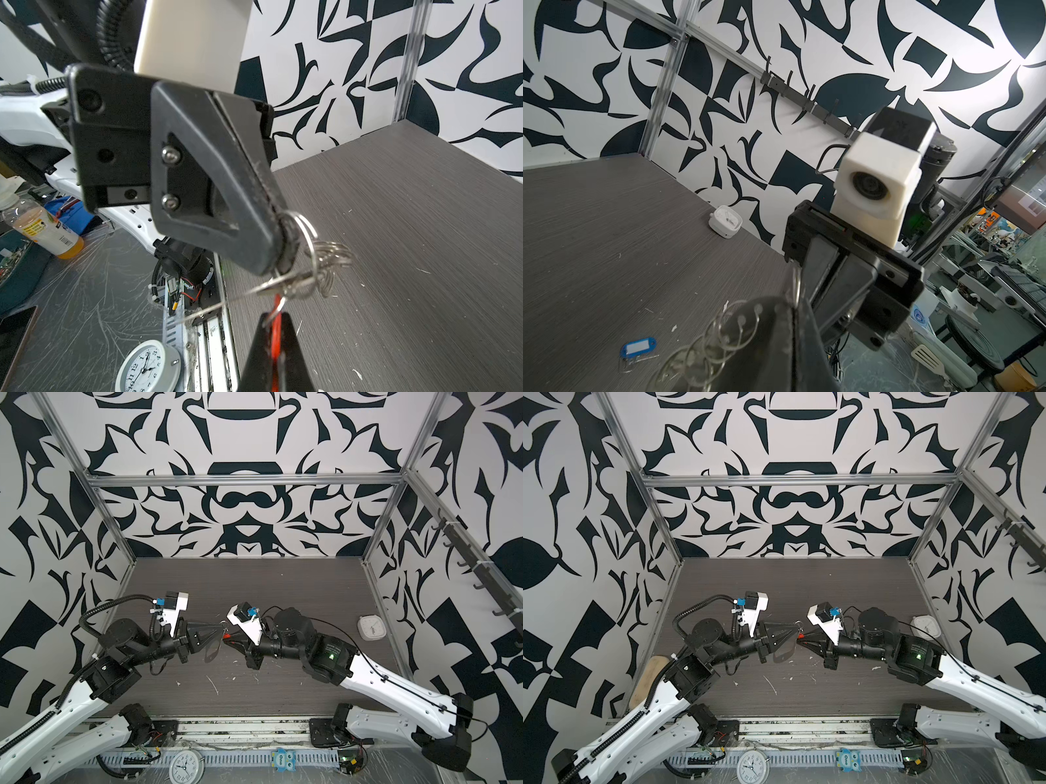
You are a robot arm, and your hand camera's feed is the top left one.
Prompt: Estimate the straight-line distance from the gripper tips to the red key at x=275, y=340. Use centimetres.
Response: 1.8cm away.

